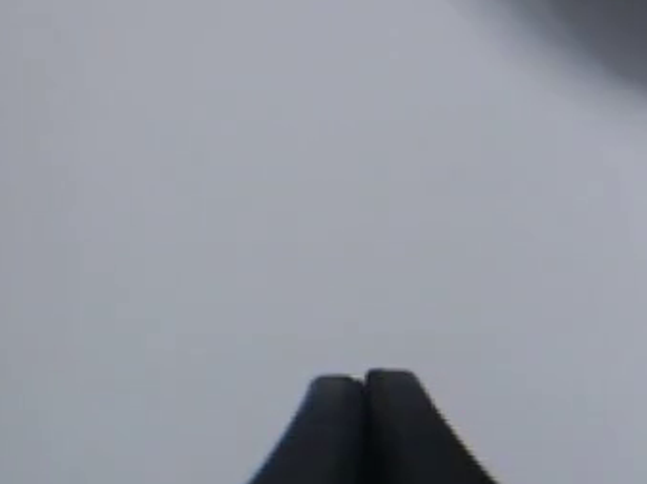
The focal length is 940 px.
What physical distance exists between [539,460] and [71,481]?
0.163 m

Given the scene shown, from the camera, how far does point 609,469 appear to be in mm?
335

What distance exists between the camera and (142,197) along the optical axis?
1.073 feet

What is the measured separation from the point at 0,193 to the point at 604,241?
0.211m

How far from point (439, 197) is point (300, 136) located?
54 millimetres

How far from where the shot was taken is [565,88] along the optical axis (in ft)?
1.091

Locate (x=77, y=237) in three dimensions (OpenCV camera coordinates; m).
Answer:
(-0.084, -0.002, 0.326)

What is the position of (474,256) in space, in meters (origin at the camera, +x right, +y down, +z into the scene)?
(0.054, 0.005, 0.332)

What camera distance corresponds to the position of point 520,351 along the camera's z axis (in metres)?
0.333

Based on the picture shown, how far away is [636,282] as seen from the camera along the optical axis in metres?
0.334

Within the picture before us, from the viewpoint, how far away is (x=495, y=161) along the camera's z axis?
0.332m

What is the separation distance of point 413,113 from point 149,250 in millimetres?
104

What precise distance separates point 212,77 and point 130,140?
3.6 cm

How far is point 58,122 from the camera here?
0.326m

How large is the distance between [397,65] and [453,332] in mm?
97

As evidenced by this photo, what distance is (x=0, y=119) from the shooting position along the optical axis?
32.5cm

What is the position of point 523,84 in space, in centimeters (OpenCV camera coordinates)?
(7.1, -5.6, 33.2)

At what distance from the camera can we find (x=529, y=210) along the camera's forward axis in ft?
1.091
